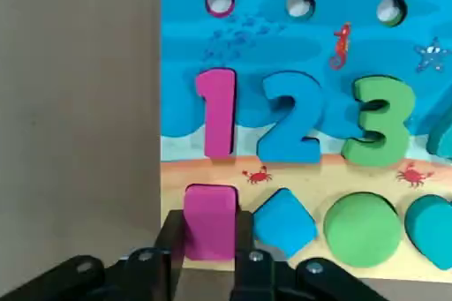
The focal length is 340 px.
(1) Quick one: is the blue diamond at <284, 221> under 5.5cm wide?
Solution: Yes.
